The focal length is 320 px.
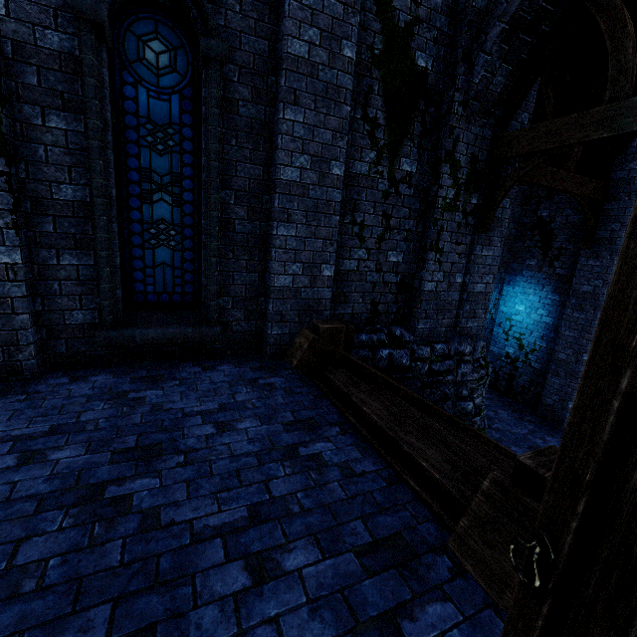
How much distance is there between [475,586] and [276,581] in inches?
46.2

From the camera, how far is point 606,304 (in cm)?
83

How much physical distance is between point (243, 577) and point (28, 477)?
184 centimetres

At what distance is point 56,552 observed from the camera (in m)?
1.86

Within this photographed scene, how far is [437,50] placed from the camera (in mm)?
5145

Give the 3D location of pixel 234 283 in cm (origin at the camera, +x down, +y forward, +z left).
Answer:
(-53, 476, 126)

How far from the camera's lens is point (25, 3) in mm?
3201

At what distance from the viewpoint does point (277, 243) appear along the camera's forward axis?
4.59 m

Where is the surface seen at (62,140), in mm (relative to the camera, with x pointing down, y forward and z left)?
(-1994, 3574, 2876)

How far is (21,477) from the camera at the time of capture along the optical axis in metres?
2.37

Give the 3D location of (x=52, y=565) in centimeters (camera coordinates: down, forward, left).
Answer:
(139, 179, 149)

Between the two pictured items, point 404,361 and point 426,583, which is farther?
point 404,361

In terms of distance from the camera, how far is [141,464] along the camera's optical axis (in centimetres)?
260

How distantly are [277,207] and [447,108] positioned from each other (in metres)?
3.48

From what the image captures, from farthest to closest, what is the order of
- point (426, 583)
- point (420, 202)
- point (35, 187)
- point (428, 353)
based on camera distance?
point (428, 353) > point (420, 202) > point (35, 187) > point (426, 583)

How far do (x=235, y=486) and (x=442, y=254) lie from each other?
5170 millimetres

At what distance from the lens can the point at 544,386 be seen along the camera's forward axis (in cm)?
1003

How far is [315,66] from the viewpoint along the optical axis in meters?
4.19

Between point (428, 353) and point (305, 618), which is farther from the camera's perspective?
point (428, 353)

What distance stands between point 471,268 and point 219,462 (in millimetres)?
5740

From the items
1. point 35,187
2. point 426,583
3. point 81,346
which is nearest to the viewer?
point 426,583

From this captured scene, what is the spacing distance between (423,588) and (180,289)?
4.56 m

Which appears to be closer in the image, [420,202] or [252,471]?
[252,471]
